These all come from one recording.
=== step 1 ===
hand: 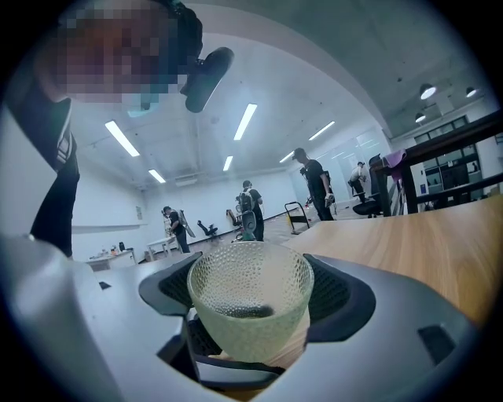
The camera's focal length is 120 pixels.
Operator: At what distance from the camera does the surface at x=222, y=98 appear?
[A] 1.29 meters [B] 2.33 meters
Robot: [B]
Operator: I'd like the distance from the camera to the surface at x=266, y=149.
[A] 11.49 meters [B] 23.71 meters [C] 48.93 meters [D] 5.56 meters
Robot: [D]
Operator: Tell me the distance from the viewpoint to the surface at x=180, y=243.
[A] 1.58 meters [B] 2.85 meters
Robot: [B]
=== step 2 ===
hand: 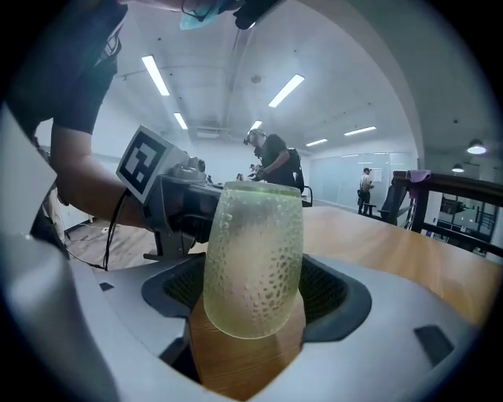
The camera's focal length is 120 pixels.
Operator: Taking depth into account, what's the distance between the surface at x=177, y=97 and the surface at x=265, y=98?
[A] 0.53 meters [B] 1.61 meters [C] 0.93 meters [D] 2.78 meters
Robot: [D]
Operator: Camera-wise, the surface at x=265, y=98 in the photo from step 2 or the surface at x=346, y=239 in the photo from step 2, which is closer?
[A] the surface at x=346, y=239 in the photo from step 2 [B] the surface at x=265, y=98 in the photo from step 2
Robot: [A]
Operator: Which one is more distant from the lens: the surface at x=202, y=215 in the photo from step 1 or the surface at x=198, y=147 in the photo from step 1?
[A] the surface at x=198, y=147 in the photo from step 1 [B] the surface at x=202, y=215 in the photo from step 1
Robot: [B]
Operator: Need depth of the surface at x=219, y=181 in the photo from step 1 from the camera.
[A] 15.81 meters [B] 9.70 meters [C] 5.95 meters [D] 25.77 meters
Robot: [C]
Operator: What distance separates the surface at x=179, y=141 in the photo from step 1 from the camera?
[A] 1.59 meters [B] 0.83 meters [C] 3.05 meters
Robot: [C]
